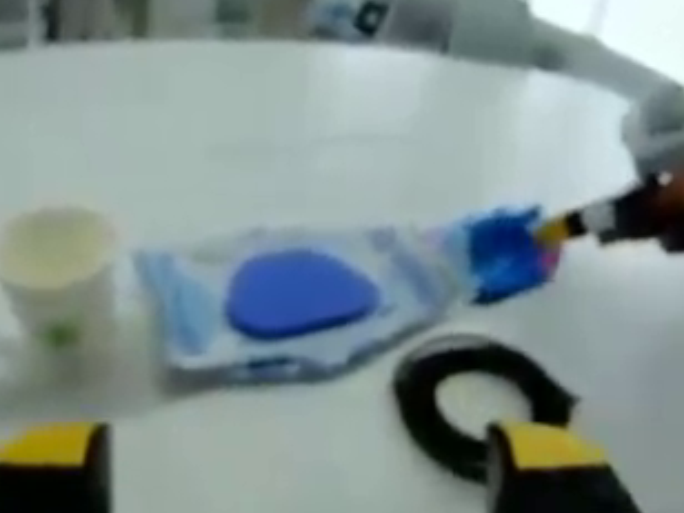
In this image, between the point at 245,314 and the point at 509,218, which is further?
the point at 509,218

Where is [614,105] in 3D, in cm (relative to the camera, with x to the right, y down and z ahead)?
(102.1, -53.6, 147.8)

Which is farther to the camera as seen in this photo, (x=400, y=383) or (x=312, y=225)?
(x=312, y=225)

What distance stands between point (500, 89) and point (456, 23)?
0.46 metres

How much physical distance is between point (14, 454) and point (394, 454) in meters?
0.20

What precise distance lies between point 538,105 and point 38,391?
116.5cm

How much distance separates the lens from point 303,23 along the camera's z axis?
271.0cm

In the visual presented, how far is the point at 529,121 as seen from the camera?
35.37 inches

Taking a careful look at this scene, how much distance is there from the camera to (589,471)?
0.09 metres

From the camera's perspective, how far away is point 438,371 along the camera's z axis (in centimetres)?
28.8

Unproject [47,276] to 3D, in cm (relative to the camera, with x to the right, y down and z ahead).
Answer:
(-13.9, 1.1, 19.3)

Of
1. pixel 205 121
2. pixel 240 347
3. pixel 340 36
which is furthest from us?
pixel 340 36

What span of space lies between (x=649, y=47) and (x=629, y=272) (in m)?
2.21

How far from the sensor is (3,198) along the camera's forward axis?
34.4cm

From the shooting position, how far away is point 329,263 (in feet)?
1.13

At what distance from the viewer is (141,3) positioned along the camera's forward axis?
8.112 ft

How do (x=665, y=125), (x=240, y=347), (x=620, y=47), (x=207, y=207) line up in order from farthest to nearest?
(x=620, y=47) → (x=207, y=207) → (x=665, y=125) → (x=240, y=347)

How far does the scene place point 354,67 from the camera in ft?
3.12

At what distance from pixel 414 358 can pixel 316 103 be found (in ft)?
1.66

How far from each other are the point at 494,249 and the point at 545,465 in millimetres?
324

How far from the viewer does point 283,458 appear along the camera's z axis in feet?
0.74

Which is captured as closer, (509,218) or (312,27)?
(509,218)

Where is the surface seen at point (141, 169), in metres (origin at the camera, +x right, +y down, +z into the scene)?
(-0.197, -0.085, 0.431)
